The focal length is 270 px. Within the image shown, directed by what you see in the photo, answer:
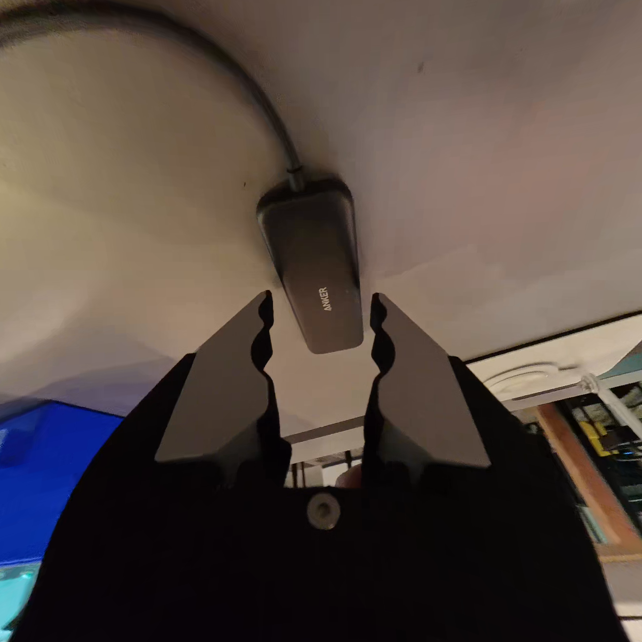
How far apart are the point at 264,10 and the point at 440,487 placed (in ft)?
0.411

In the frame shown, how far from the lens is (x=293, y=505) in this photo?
1.97 inches

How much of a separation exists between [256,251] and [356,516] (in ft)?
0.381

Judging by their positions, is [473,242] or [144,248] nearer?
[144,248]

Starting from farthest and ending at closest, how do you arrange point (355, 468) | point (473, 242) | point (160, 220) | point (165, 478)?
point (355, 468) > point (473, 242) > point (160, 220) > point (165, 478)

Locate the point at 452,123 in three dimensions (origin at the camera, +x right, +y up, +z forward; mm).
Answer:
(47, 72, 99)

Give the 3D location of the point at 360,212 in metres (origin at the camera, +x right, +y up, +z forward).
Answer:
(0.018, 0.049, 0.124)

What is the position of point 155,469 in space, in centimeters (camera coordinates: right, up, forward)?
(-3.6, -3.2, 6.0)

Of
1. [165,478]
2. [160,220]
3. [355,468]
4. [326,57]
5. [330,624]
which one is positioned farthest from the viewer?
[355,468]

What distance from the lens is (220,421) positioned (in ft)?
0.229

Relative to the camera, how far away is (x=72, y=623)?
38 millimetres

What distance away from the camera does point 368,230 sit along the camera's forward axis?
0.133 m

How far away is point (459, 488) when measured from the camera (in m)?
0.057

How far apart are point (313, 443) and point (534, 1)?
48.4 cm

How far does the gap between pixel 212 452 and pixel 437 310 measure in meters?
0.173

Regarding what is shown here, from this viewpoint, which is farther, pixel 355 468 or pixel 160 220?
pixel 355 468

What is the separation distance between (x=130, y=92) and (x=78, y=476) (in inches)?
10.68

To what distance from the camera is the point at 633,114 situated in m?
0.104

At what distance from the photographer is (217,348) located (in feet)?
0.310

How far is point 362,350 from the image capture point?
8.91 inches

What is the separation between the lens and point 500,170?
116 mm

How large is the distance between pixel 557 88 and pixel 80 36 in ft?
0.480

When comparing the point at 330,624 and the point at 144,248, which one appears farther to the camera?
the point at 144,248
